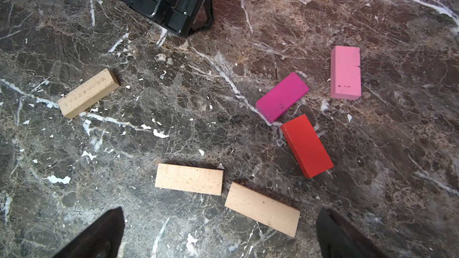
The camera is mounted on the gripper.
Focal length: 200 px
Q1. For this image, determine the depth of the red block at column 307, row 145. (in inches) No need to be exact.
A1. approximately 9 inches

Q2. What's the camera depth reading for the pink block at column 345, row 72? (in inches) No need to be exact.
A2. approximately 9 inches

